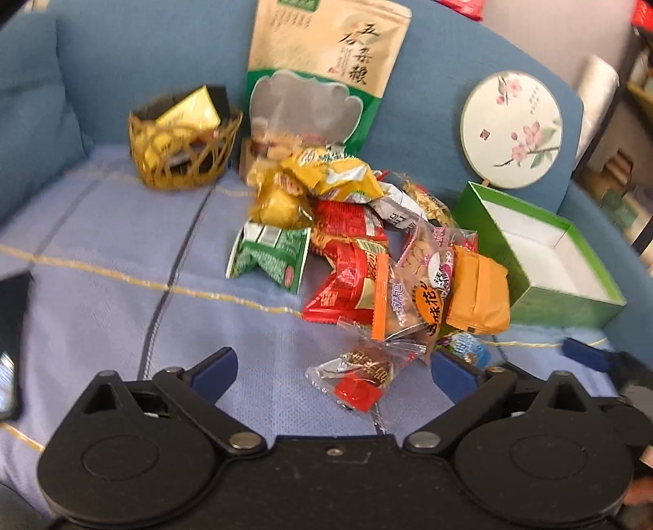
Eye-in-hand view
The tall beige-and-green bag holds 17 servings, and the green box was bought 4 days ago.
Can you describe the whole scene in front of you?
A pile of colorful wrapped snacks sits on a bluish-purple couch cover, with a tall beige-and-green bag standing behind it. A yellow woven basket is to the left, while an open green box and a round fan painted with pink flowers are to the right. My black gripper is in the foreground, and part of a dark device shows at the left edge.
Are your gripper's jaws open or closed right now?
Open, jaws apart
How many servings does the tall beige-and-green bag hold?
The tall beige-and-green bag holds 17 servings.
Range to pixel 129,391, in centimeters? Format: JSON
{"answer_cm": 7.0}
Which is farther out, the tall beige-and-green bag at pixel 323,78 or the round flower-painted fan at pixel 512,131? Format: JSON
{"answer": "round flower-painted fan"}
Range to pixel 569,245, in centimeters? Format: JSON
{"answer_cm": 45.4}
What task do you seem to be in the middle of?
I seem to be getting ready to pick up snack packets from the pile, perhaps to sort them into a container.
